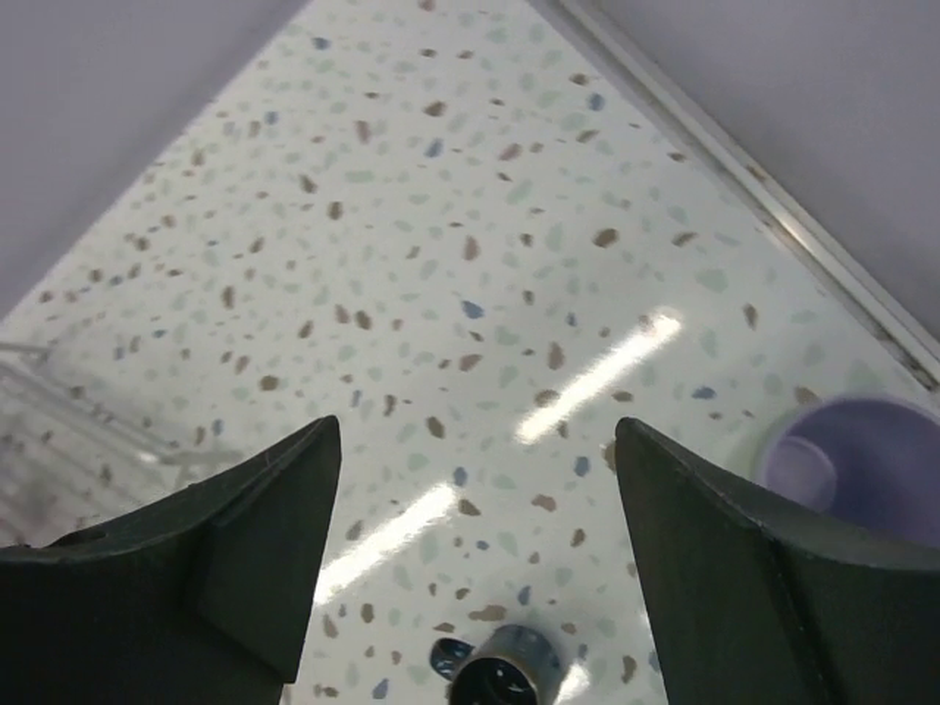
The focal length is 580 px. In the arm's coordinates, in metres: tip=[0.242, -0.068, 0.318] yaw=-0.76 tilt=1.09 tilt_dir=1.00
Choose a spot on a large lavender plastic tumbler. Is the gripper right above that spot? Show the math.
Large lavender plastic tumbler: at (857, 458)
Where the gripper would land: (618, 453)
Error right in the image ≈ 0.155 m
Error up in the image ≈ -0.006 m
Image right, in the arm's axes = (cos(yaw), sin(yaw)) = (cos(-0.76), sin(-0.76)) = (0.725, -0.689)
Image up, in the arm's axes = (-sin(yaw), cos(yaw)) = (0.689, 0.725)
Move = error right × image right + error up × image up = 0.155 × (0.725, -0.689) + (-0.006) × (0.689, 0.725) = (0.108, -0.111) m
Target = tip + move = (0.242, -0.068) + (0.108, -0.111) = (0.350, -0.179) m
Length of the move = √(0.108² + (-0.111)²) = 0.155 m
Lined up (within 0.02 m)? 0.155 ≥ 0.02, so no
